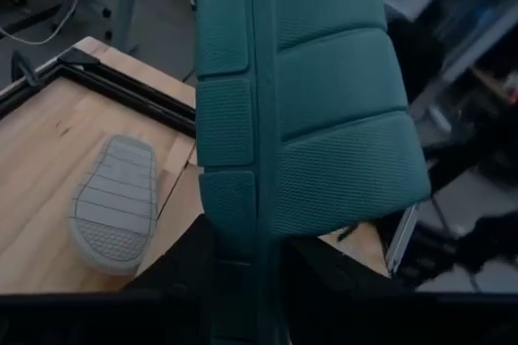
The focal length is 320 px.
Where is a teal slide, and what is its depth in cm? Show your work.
Pixel: (312, 160)
Edges: (200, 177), (423, 161)
Span in pixels = sqrt((423 - 200)**2 + (177 - 161)**2) = 224 px
Physical span ~ 6.3 cm
Depth = focal length * physical span / span in pixels = 320 * 6.3 / 224 = 9.0 cm
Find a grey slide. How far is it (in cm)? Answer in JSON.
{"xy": [112, 214], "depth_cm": 36.4}
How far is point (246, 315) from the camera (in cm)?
9.6
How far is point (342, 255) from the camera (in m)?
0.075
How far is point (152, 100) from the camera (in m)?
0.656
